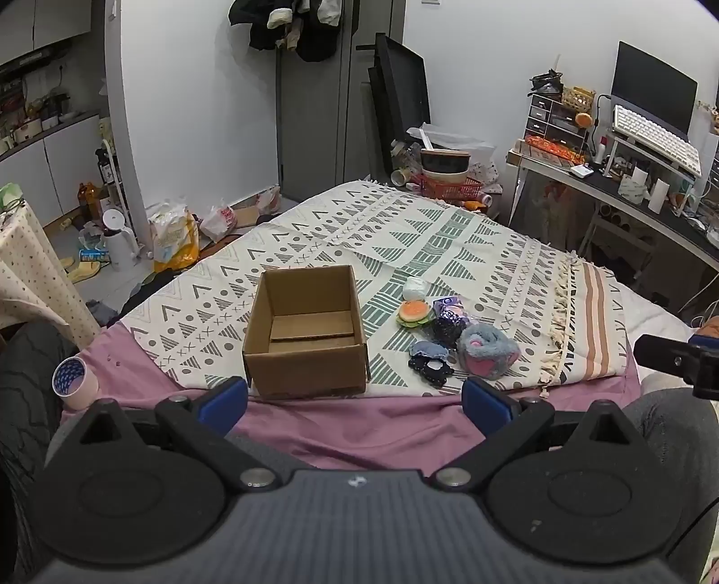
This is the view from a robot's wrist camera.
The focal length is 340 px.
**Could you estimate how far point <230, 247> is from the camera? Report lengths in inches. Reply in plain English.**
In camera coordinates, point <230, 247> has a depth of 30.1 in.

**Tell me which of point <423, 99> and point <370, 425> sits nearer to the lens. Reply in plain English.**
In the comparison between point <423, 99> and point <370, 425>, the closer to the camera is point <370, 425>.

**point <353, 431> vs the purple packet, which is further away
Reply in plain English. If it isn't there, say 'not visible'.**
Between point <353, 431> and the purple packet, the more distant from the lens is the purple packet.

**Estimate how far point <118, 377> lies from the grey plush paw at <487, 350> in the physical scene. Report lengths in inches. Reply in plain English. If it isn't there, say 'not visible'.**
The segment joining the grey plush paw at <487, 350> and point <118, 377> has a length of 24.0 in.

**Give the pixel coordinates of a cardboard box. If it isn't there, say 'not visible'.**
<305, 332>

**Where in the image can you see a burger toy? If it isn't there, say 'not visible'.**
<415, 312>

